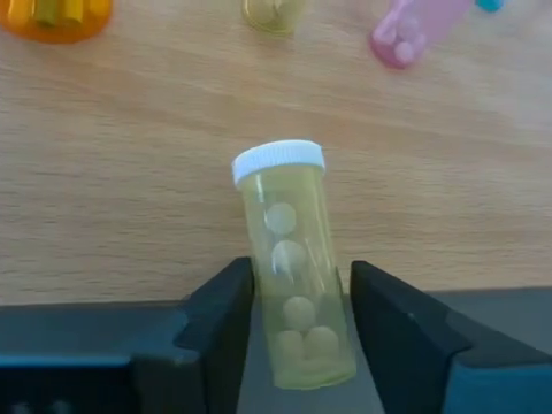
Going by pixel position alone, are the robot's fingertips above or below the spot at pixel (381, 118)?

In the frame, the robot's fingertips are below the spot at pixel (381, 118).

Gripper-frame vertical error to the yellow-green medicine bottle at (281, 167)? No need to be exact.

Shift 3 cm up to line up.

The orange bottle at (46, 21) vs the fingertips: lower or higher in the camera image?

In the camera image, the orange bottle at (46, 21) appears higher than the fingertips.

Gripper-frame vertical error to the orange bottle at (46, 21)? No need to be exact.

Shift 7 cm up to line up.

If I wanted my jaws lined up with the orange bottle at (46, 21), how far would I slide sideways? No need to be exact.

Looks like 8 cm left.

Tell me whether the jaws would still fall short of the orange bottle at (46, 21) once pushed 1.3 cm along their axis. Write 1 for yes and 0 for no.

1

